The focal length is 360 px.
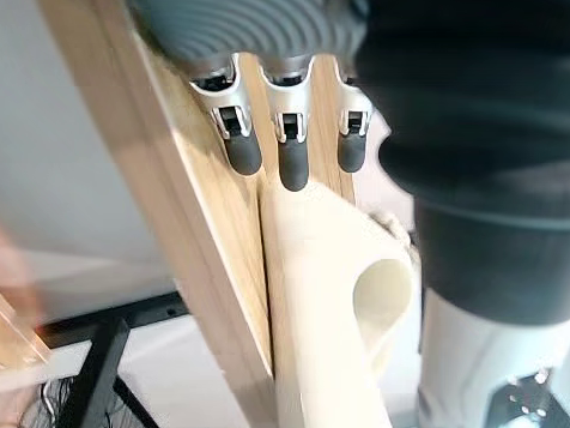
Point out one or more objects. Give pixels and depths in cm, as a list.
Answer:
- cream slipper (333, 291): 11.6 cm

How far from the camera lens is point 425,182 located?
54 mm

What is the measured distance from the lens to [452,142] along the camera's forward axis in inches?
2.04

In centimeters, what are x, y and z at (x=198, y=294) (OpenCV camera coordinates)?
(-1.8, 1.6, 7.5)

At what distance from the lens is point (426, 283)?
0.063 meters

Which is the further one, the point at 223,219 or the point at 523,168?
the point at 223,219

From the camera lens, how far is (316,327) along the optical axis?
0.101 meters

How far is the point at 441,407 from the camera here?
67 mm

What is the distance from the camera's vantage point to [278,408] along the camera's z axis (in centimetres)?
9.2

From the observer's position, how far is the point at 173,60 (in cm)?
7.4

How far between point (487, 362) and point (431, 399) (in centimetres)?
1.8

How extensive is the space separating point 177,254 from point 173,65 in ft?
0.121

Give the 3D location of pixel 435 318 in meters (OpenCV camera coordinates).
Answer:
(0.027, 0.019, 0.063)

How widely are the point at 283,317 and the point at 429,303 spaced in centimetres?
5.3

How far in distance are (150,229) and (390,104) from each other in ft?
0.157

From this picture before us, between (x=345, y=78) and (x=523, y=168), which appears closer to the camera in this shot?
(x=523, y=168)

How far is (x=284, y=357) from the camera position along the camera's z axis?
97 mm

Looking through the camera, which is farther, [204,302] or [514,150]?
[204,302]
